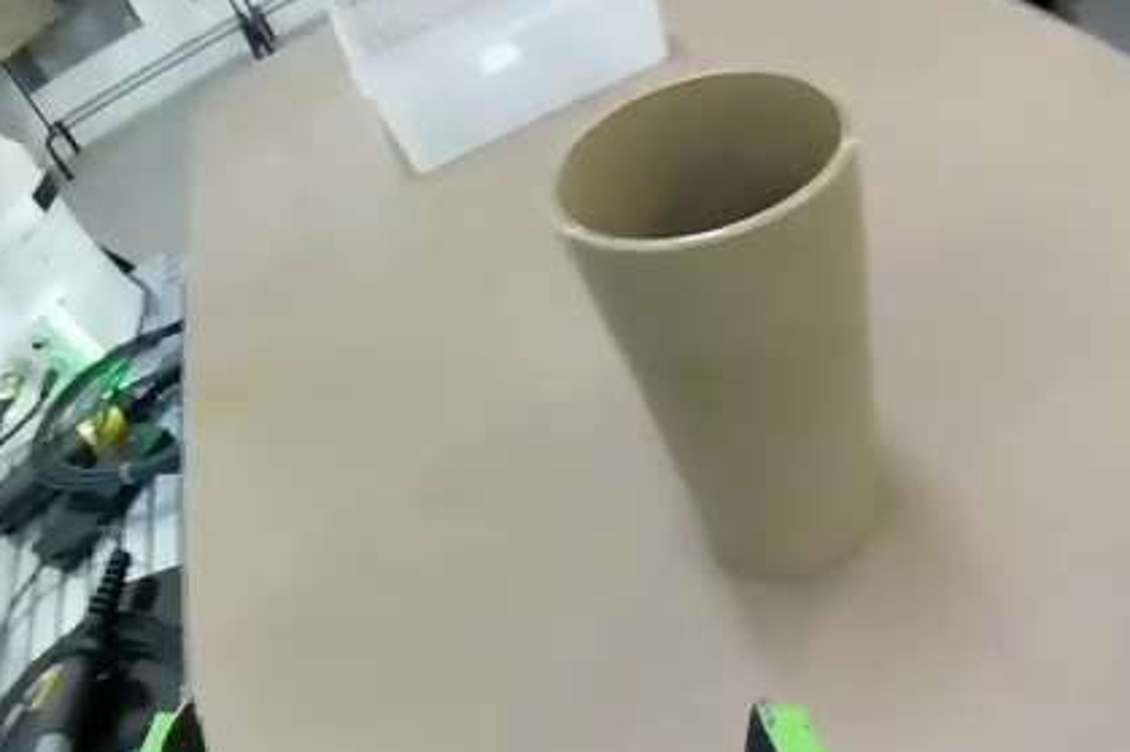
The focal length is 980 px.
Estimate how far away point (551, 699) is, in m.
0.341
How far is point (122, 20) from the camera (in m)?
3.654
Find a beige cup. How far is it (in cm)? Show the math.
Pixel: (694, 160)
Edges: (614, 336), (867, 315)
Size in the image = √((867 − 614)² + (336 − 315)²) = 254 px
Actual size ≈ 7.3 cm
Depth = focal length × actual size / size in the image = 980 × 7.3 / 254 = 28.2 cm
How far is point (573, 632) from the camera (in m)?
0.357
